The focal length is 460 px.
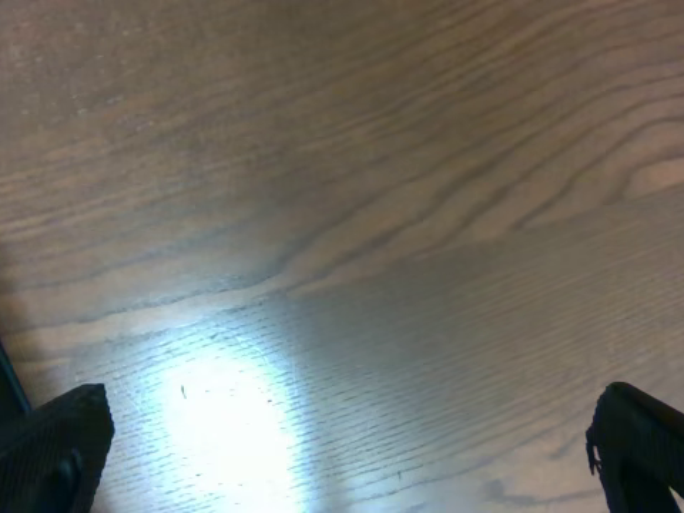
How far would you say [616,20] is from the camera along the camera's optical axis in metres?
0.273

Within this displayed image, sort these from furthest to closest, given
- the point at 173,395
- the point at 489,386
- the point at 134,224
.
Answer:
the point at 489,386, the point at 173,395, the point at 134,224

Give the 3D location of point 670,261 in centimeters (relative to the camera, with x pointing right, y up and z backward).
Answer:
(22.2, -0.3, -31.8)

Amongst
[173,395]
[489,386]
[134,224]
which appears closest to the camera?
[134,224]

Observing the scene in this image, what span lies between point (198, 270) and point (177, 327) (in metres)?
0.039

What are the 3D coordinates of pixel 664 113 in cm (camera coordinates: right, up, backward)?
(20.1, 8.9, -29.1)

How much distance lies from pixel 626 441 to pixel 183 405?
26.6cm

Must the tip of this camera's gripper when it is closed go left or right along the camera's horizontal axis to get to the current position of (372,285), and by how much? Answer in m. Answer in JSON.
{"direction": "right", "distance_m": 0.022}

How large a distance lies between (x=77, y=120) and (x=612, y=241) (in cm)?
33.3

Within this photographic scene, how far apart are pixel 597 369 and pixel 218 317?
26.4 centimetres

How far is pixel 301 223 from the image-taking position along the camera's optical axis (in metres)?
0.275

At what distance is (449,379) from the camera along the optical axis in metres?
0.315

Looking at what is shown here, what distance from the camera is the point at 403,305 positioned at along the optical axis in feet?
0.976

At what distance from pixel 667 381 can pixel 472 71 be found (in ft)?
0.871

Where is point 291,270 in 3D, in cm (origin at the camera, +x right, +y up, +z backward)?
(-3.1, -0.8, -28.2)

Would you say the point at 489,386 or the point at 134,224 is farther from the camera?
the point at 489,386

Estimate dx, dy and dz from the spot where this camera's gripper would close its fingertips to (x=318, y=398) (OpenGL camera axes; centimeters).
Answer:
(-1.3, -5.9, -21.0)

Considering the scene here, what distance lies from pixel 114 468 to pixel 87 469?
25.6 cm

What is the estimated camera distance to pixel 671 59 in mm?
283

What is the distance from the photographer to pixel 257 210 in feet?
0.886

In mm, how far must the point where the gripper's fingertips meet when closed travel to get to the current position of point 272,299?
194

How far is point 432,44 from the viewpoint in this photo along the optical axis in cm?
26.2

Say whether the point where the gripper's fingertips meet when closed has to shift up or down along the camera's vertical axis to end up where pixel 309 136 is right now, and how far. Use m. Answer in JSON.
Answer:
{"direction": "up", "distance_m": 0.103}

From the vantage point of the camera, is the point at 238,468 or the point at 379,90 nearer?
the point at 379,90

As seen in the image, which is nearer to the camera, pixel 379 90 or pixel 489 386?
pixel 379 90

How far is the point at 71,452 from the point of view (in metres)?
0.079

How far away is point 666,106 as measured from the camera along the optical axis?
29.0 centimetres
